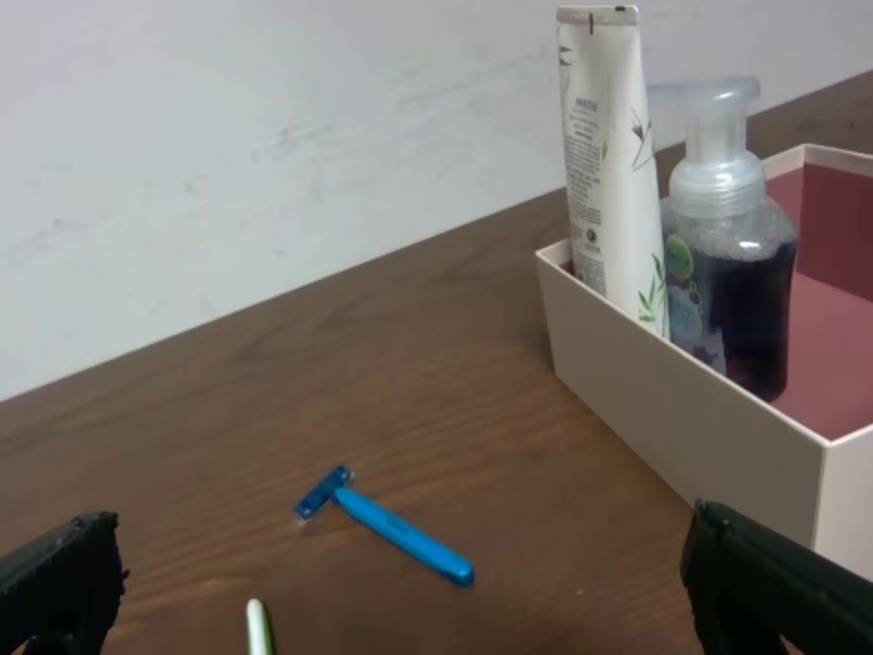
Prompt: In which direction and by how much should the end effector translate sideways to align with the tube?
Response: Roughly 11.1 cm to the right.

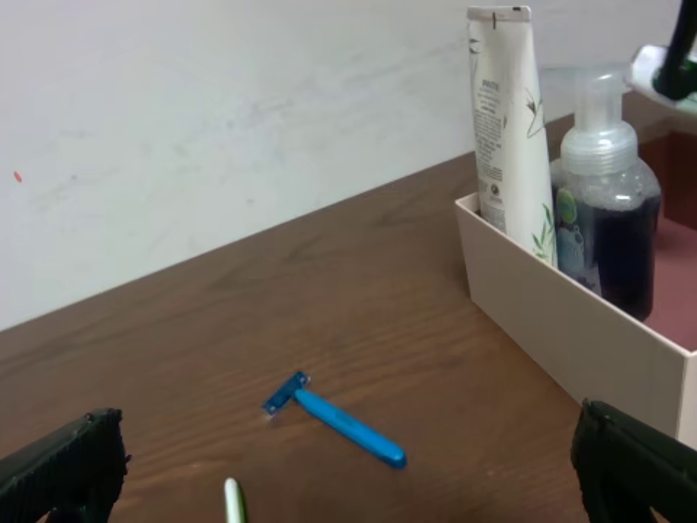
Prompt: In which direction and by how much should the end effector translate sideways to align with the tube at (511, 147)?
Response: Roughly 10.7 cm to the right.

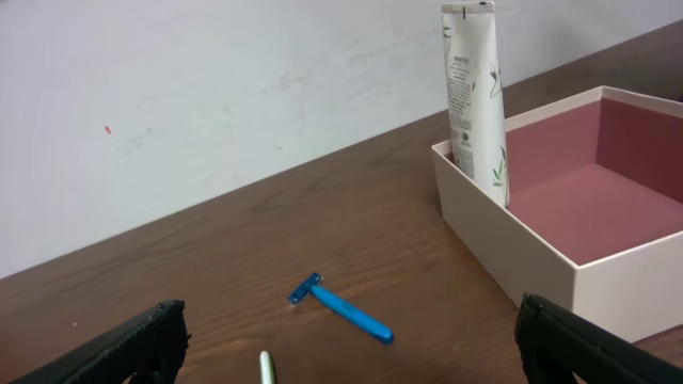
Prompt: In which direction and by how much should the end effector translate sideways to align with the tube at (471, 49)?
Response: Roughly 10.2 cm to the right.

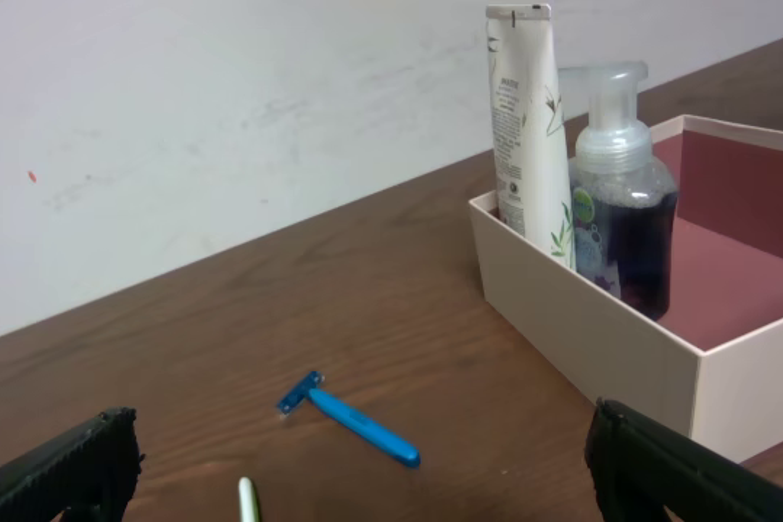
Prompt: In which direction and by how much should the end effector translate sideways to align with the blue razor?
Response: Roughly 2.1 cm to the right.

